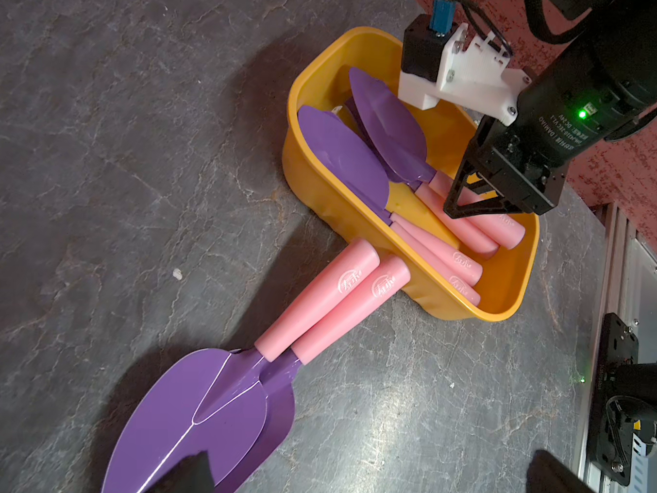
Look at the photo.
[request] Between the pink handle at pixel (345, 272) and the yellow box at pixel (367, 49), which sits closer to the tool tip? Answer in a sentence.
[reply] Closest is the pink handle.
